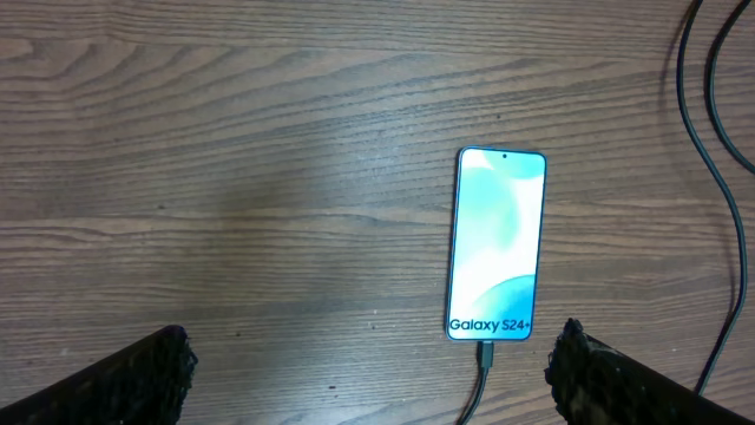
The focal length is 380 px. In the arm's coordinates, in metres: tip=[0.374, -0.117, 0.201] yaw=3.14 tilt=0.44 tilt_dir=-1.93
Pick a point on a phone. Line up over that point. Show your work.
Phone: at (499, 175)
Spot straight below the gripper: (333, 244)
Gap right in the image: about 0.133 m
Gap up in the image: about 0.056 m
Image right, in the arm's axes = (cos(yaw), sin(yaw)) = (cos(3.14), sin(3.14)) = (-1.000, 0.002)
Image up, in the arm's axes = (-sin(yaw), cos(yaw)) = (-0.002, -1.000)
Move = gap right * image right + gap up * image up = 0.133 * (-1.000, 0.002) + 0.056 * (-0.002, -1.000) = (-0.133, -0.056) m
New position = tip + move = (0.374, -0.117) + (-0.133, -0.056) = (0.241, -0.173) m
Length of the move = sqrt((-0.133)^2 + (-0.056)^2) = 0.144 m
Lined up before the move (within 0.02 m)? 0.144 >= 0.02, so no
